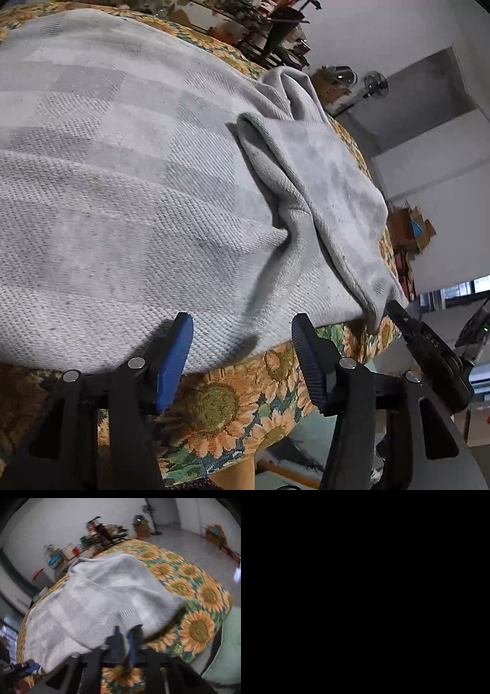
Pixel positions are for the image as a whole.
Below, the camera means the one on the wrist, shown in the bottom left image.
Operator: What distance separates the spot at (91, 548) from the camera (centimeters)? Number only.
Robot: 194.3
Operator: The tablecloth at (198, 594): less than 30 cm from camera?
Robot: yes
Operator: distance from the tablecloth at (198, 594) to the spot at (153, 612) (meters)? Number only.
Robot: 0.122
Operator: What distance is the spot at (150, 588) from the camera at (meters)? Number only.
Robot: 0.199
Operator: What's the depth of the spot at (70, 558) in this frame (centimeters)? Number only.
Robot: 192.4
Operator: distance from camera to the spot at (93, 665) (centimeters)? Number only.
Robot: 5.7
